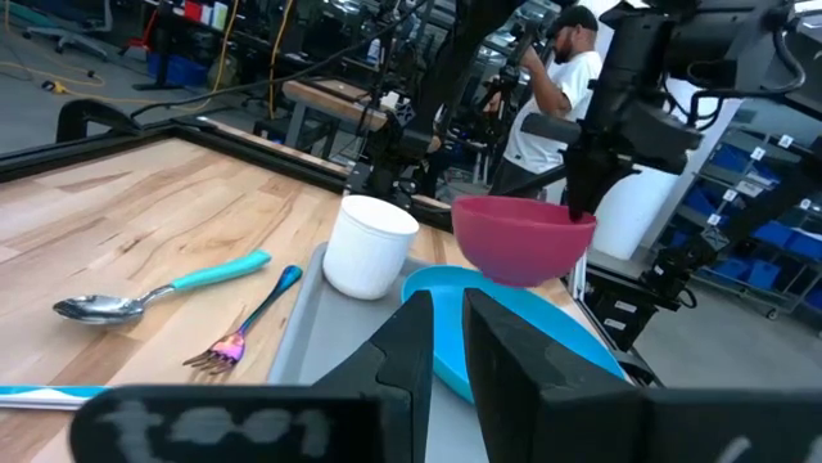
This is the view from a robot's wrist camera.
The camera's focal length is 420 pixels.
Suppose a gust pushed the teal-handled spoon seen at (95,309) leftward in the camera's view. Would that bring it nearer to the cup seen at (375,226) side to side?
[A] yes
[B] no
Answer: [B]
In a selfie-style mirrored version of this photo, is the teal-handled spoon seen at (95,309) on the right side?
[A] yes
[B] no
Answer: [A]
